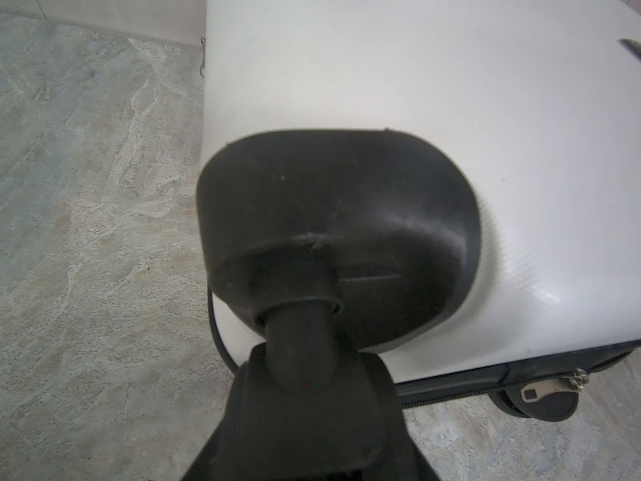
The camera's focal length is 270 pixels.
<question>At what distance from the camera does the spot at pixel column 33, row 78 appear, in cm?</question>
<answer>The distance between the lens and the spot at pixel column 33, row 78 is 33.1 cm.</answer>
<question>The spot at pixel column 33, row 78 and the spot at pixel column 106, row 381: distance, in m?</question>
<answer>The spot at pixel column 33, row 78 and the spot at pixel column 106, row 381 sit about 0.376 m from each other.</answer>
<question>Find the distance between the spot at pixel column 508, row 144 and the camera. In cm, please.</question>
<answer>In this image, the depth of the spot at pixel column 508, row 144 is roughly 8.7 cm.</answer>
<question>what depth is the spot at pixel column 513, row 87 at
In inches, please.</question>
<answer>The spot at pixel column 513, row 87 lies at roughly 4.0 in from the camera.</answer>
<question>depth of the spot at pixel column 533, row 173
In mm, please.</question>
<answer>The depth of the spot at pixel column 533, row 173 is 84 mm.</answer>
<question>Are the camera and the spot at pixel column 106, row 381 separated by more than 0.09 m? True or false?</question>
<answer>True</answer>
